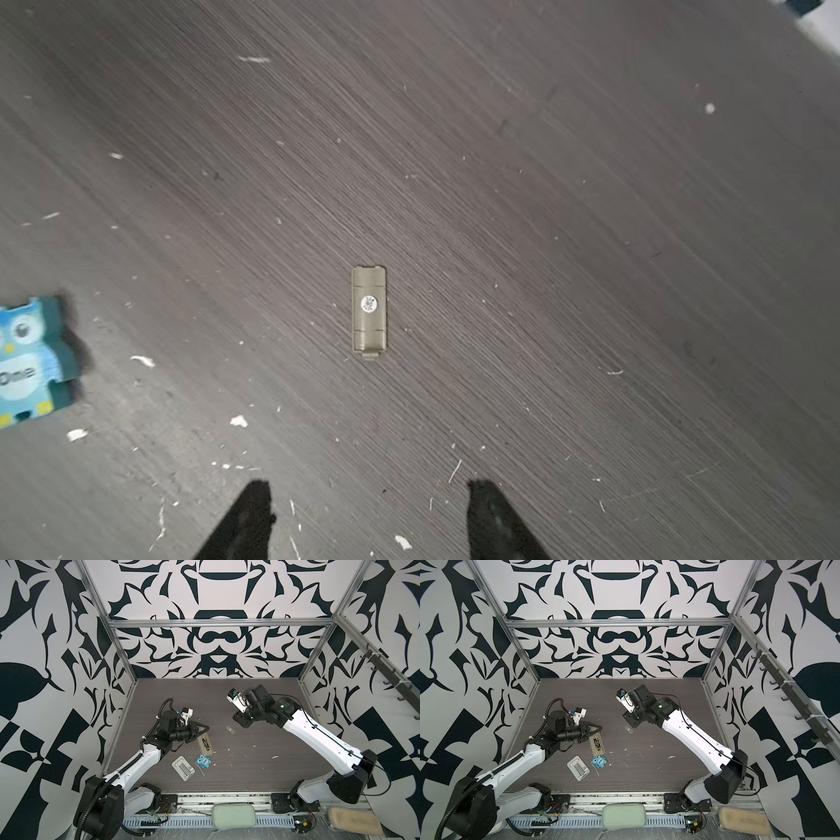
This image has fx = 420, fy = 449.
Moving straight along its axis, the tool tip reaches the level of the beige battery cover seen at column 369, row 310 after 7.5 inches.
